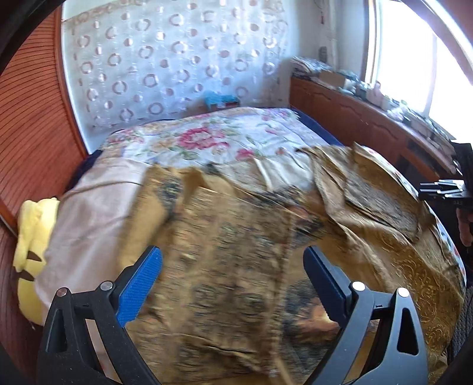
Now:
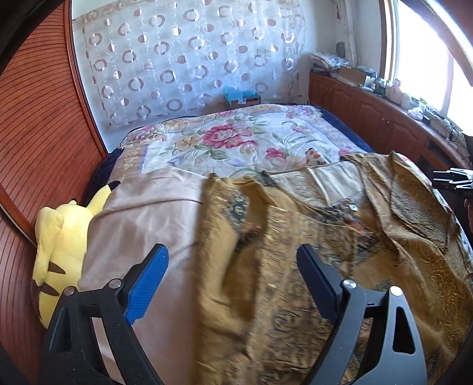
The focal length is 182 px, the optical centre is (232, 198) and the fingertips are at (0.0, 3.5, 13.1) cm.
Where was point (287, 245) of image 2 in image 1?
[210, 222]
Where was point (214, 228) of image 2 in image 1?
[144, 203]
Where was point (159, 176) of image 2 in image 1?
[114, 165]
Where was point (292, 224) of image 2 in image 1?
[218, 204]
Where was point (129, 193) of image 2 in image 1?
[90, 179]
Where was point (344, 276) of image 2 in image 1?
[278, 259]
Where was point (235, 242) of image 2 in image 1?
[163, 217]
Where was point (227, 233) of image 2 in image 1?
[156, 209]
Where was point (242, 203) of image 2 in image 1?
[176, 186]
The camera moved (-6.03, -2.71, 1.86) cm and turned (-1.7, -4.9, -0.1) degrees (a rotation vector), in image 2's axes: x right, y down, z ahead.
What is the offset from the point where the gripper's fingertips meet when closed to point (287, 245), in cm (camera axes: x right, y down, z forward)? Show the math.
Same point in image 1: (210, 222)
Lens distortion: small
Without the rotation = (210, 222) rotated by (1.7, 4.9, 0.1) degrees = (226, 216)
Parallax in x = 226 - 287 = -61 px
Pixels from centre = 226 - 232 = -6 px
Depth = (focal length * move right - pixels from centre * move ahead) / parallax = (182 * (-6.03) - (-6) * 1.86) / (-61) = (-1097.46 - (-11.16)) / (-61) = -1086.3 / (-61) = 17.8 cm
Right of the camera: about 5.7 cm
Down from the camera: about 4.9 cm
From the fingertips = (right, down, depth) - fingertips = (5.7, 4.9, 17.8) - (0.0, 3.5, 13.1) = (5.7, 1.4, 4.7) cm
Between the fingers? no
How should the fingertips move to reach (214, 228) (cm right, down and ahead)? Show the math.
Same point in image 1: (144, 203)
Lens distortion: too large to triangulate
Depth by eye: about 16.2 cm
Right of the camera = (x - centre x) * depth / focal length = (214 - 232) * 16.2 / 182 = -1.6 cm
Down from the camera = (y - centre y) * depth / focal length = (228 - 198) * 16.2 / 182 = 2.7 cm
From the fingertips = (right, down, depth) - fingertips = (-1.6, 2.7, 16.2) - (0.0, 3.5, 13.1) = (-1.6, -0.8, 3.1) cm
Between the fingers? no
